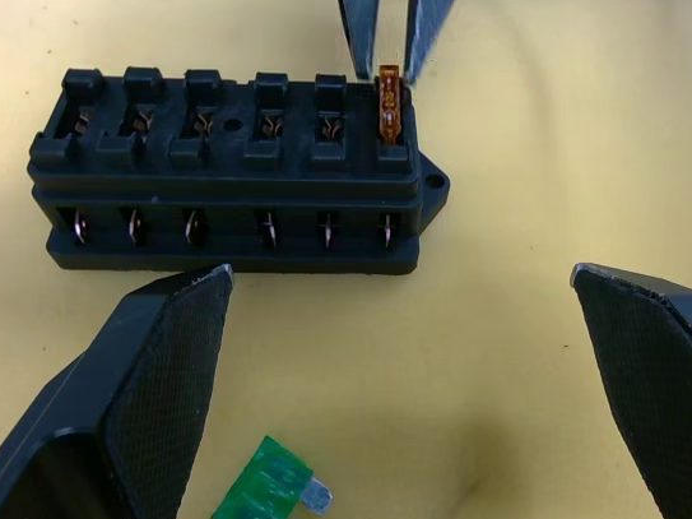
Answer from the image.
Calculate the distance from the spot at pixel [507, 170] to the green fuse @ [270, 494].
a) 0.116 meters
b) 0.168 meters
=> a
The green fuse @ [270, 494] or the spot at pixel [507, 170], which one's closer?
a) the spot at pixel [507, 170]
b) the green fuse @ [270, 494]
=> b
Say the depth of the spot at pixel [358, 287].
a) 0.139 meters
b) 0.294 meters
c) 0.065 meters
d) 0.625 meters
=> a
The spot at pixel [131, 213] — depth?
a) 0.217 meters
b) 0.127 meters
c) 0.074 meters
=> b
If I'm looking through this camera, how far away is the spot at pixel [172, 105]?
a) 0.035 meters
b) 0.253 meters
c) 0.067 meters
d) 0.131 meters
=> d
